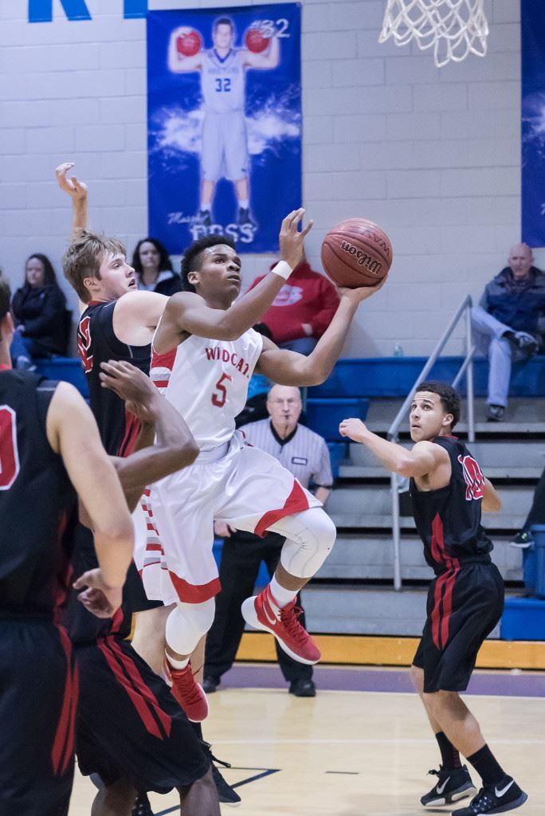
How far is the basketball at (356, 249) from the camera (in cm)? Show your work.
Opposite edges: (320, 253), (393, 253)
True span ≈ 27.5 cm
Span in the image = 393 - 320 = 73 px
Focal length ≈ 1900 px
Distance from the camera = focal length * true span / span in the image = 1900 * 27.5 / 73 = 715.8 cm
